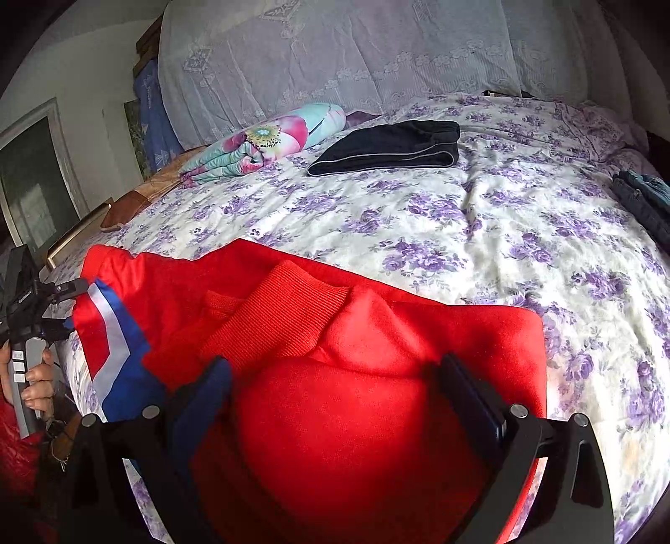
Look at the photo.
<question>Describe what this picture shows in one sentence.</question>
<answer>A gripper's dark jaws are at a bright red garment on a bed with a flowered cover, with folded dark clothes and a colorful blanket further back and a hand holding another device at the left.</answer>
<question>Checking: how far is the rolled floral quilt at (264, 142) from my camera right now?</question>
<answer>roughly 51.4cm</answer>
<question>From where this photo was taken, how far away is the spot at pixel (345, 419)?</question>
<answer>roughly 8.6cm</answer>
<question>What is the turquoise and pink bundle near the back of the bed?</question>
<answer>A rolled or folded floral blanket</answer>
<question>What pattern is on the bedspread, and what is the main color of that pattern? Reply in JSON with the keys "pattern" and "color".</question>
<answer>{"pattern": "floral", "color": "purple"}</answer>
